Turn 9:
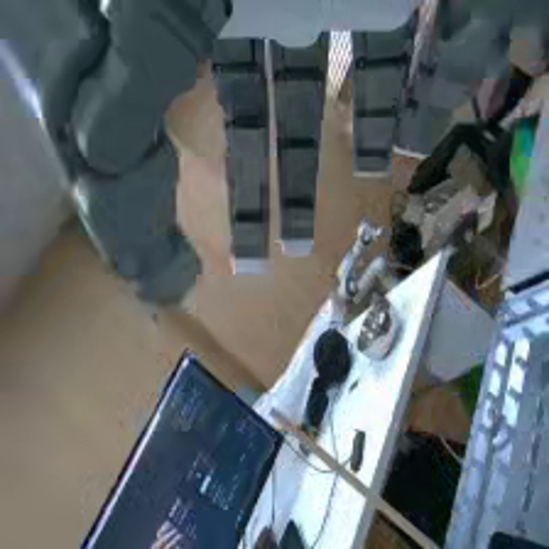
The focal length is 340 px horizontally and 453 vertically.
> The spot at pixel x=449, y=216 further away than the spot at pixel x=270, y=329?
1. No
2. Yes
1. No
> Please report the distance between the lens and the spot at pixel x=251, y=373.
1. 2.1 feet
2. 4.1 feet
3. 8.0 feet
3. 8.0 feet
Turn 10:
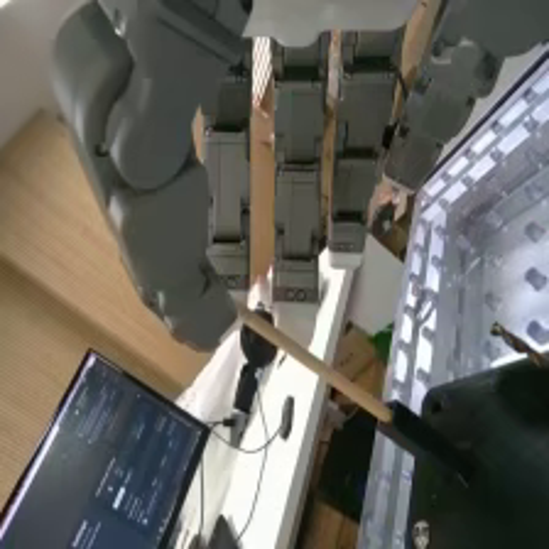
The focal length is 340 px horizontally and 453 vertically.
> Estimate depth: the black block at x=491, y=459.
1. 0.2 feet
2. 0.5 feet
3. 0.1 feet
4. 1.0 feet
2. 0.5 feet
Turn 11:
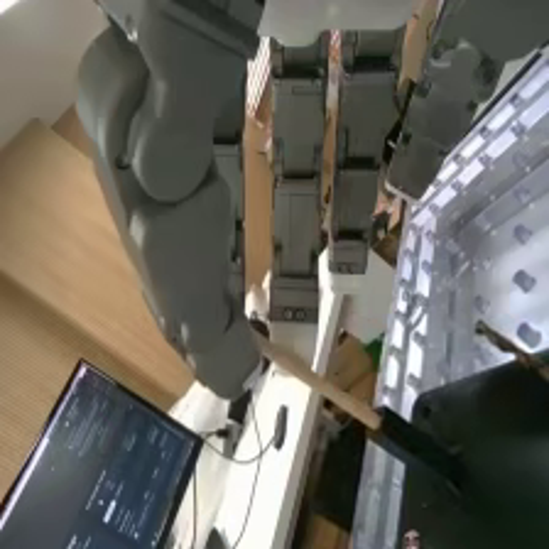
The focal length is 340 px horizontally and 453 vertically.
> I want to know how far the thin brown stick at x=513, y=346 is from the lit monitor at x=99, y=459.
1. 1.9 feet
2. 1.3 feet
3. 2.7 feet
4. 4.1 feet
3. 2.7 feet
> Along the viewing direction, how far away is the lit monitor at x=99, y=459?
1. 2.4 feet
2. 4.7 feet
1. 2.4 feet
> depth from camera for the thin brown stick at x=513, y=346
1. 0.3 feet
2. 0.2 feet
1. 0.3 feet
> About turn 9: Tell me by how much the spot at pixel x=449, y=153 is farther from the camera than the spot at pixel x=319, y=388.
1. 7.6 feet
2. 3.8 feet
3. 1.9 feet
2. 3.8 feet
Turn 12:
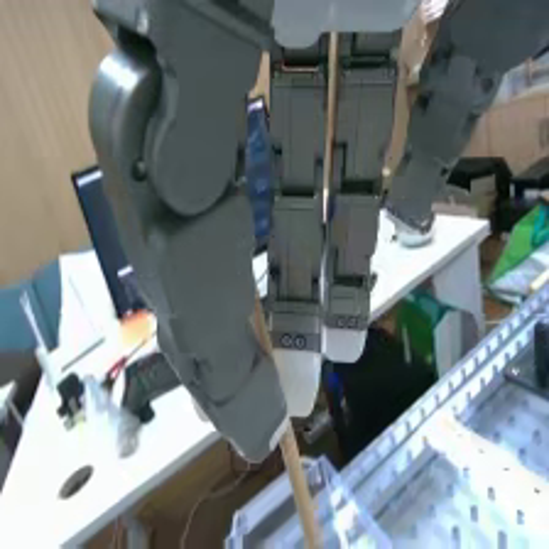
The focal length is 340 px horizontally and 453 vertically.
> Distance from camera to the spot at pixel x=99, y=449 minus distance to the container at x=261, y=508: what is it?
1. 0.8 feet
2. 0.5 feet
1. 0.8 feet
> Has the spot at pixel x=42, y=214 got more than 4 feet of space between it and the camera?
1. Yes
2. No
1. Yes
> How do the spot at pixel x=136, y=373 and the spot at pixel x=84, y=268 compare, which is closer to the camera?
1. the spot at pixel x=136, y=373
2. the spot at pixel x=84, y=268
1. the spot at pixel x=136, y=373
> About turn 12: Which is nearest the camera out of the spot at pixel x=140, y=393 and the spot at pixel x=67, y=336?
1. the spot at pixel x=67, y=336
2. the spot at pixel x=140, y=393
2. the spot at pixel x=140, y=393
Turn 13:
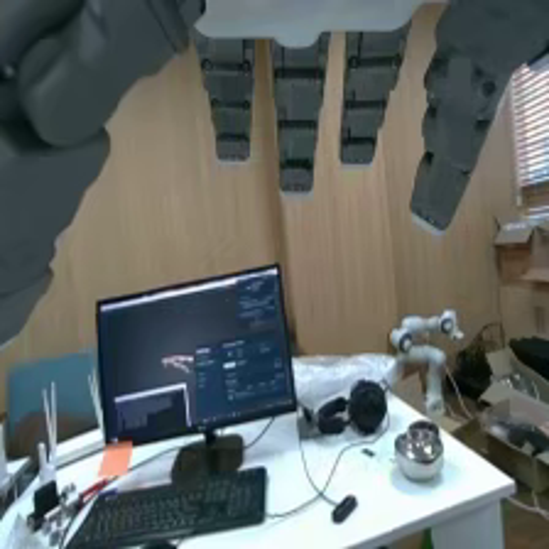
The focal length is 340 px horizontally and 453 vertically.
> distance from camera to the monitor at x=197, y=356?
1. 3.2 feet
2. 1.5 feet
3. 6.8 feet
1. 3.2 feet
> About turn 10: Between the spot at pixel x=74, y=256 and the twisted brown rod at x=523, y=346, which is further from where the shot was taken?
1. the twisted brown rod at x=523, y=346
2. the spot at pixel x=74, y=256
2. the spot at pixel x=74, y=256
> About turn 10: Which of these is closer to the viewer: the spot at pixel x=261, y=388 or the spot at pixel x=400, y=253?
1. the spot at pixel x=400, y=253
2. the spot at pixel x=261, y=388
2. the spot at pixel x=261, y=388
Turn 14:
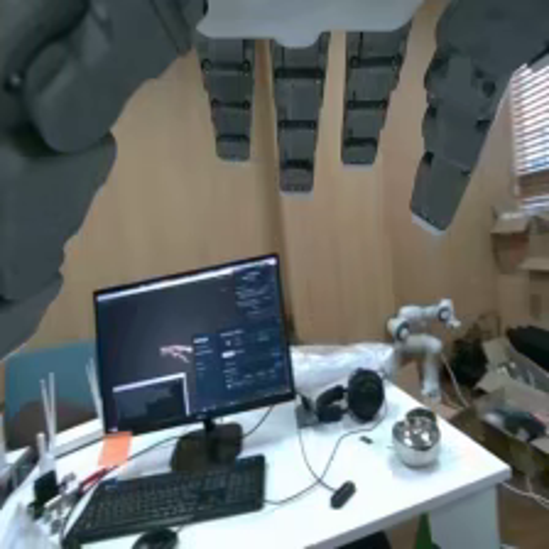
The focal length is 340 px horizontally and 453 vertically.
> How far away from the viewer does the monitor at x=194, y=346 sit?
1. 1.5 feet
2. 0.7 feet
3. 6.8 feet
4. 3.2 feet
4. 3.2 feet
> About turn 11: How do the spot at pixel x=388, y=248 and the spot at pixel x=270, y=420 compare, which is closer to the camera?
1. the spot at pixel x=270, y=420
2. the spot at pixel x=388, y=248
1. the spot at pixel x=270, y=420
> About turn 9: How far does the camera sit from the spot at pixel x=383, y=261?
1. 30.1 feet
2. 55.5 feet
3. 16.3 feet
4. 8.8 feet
4. 8.8 feet
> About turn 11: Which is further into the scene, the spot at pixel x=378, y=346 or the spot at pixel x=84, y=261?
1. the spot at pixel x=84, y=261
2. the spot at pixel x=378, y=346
1. the spot at pixel x=84, y=261
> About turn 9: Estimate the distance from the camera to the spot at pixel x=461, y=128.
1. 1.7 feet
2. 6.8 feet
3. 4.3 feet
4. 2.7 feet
2. 6.8 feet
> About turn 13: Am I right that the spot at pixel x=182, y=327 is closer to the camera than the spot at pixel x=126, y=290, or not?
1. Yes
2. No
1. Yes
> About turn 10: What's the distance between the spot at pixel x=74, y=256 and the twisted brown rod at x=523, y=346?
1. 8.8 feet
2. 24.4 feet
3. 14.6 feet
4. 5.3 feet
1. 8.8 feet
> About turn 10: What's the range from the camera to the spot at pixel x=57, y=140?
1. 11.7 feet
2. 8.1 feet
2. 8.1 feet
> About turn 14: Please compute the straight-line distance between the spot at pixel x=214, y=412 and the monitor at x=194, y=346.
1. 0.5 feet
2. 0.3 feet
1. 0.5 feet
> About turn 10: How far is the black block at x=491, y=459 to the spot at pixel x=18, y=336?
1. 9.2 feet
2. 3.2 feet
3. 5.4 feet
1. 9.2 feet
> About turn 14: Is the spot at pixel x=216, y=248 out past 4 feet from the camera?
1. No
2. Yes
2. Yes
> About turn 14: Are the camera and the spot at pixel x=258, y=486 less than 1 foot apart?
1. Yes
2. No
2. No
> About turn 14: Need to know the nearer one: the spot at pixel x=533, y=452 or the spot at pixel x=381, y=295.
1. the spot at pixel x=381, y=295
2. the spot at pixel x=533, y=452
2. the spot at pixel x=533, y=452
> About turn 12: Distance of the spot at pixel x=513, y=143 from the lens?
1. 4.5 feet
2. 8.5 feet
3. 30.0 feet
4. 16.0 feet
2. 8.5 feet
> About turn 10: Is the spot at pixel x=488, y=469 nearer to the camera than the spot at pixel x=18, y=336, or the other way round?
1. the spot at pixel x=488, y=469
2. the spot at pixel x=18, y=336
1. the spot at pixel x=488, y=469
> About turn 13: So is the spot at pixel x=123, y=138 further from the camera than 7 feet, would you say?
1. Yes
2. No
1. Yes
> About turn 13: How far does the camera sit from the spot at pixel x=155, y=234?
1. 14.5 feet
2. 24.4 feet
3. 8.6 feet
3. 8.6 feet
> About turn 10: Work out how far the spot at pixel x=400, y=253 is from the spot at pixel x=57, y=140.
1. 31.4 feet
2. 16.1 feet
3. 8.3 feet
3. 8.3 feet
